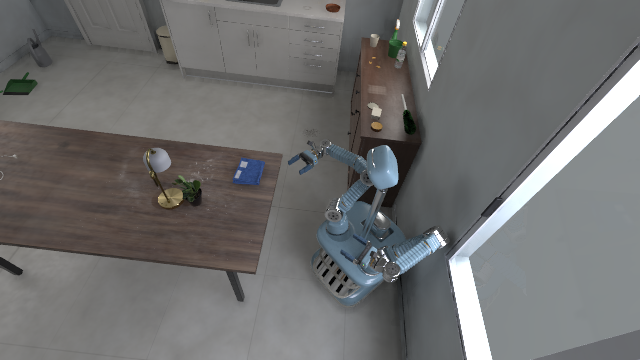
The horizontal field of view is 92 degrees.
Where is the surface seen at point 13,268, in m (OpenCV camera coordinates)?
(-2.046, 0.591, 2.052)

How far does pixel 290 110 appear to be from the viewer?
11.273ft

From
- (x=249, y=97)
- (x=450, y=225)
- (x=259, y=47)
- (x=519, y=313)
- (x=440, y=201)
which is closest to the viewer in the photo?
(x=450, y=225)

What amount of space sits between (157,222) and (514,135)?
1.677 m

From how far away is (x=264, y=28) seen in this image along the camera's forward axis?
3101 millimetres

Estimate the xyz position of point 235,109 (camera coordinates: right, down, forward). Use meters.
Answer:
(-0.927, -0.773, 3.374)

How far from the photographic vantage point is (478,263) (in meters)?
4.754

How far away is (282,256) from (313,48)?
2156mm

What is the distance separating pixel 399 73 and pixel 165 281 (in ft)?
7.978

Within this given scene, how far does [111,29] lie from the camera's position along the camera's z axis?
3761 mm

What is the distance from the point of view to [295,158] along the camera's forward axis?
1.755m

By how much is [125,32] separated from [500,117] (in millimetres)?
4315

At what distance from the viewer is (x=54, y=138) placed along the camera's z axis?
6.304 feet

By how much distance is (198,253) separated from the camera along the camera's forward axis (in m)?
1.525

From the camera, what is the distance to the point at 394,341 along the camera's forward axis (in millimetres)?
2034

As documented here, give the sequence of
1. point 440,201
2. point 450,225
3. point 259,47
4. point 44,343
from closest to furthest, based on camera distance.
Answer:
point 450,225 < point 440,201 < point 44,343 < point 259,47

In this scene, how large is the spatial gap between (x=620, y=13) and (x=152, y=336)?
2.562 meters

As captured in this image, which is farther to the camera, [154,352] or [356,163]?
[154,352]

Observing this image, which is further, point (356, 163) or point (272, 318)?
point (272, 318)

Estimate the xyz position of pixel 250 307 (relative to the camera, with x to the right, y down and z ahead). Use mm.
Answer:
(-474, 870, 2097)

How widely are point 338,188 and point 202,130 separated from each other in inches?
59.82

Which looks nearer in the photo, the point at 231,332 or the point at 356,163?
the point at 356,163

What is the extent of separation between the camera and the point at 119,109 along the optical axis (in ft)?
10.594
